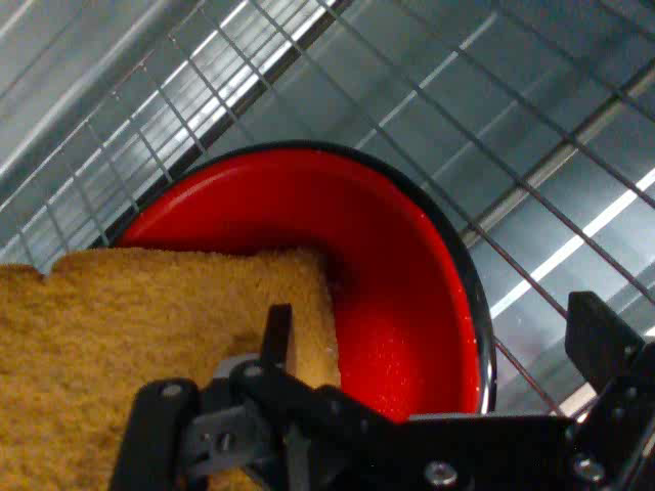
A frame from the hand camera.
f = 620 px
Query: 10 cm — is point (529, 234) closer than that to the camera?
Result: Nope
Query: How far back from the lens is point (347, 305)? No need to be exact.
Result: About 26 cm
Query: Estimate the distance between the camera and point (488, 217). No need to be exact.
Result: About 28 cm
Query: Please give distance of point (488, 217) from point (530, 358). No need to be exact.
Result: About 6 cm
Query: how far is point (347, 305) from point (509, 204) in real life
No need to be exact.
Result: About 9 cm
Query: distance from camera to point (627, 36)? No need to be exact.
Result: About 29 cm
